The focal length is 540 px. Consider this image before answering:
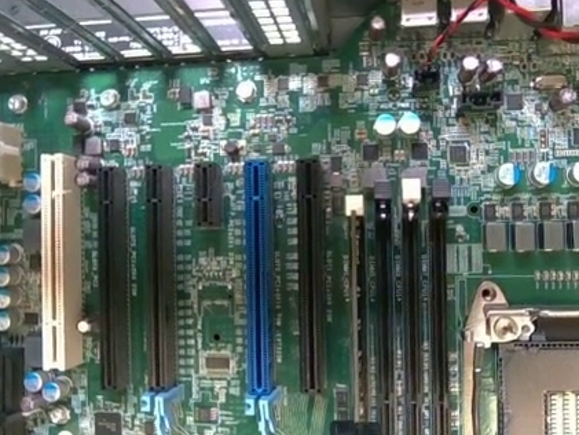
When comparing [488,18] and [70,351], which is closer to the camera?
[488,18]

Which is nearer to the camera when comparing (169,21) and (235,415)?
(169,21)

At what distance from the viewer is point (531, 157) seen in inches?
7.99

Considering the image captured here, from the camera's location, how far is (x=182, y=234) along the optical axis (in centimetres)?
22.4

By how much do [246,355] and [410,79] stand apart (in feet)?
0.419

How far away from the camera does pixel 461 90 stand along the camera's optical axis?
0.208 metres

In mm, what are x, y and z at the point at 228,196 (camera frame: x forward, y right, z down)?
(222, -24, -9)

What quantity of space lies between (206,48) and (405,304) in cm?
12.6

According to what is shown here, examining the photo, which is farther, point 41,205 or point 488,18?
point 41,205

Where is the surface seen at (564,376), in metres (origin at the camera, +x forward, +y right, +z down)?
(0.196, 0.103, 0.060)

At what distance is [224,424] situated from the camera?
0.714 feet

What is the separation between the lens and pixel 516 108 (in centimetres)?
20.5

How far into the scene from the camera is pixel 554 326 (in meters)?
0.198

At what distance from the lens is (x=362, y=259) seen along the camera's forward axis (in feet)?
0.687

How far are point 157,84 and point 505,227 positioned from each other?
151 millimetres

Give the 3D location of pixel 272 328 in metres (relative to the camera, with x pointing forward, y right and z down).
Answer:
(0.216, -0.006, 0.044)

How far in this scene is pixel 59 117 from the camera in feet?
0.770

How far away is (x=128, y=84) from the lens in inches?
9.09

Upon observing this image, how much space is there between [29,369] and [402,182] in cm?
17.2

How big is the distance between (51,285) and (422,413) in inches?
6.03

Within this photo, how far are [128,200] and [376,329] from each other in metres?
0.114
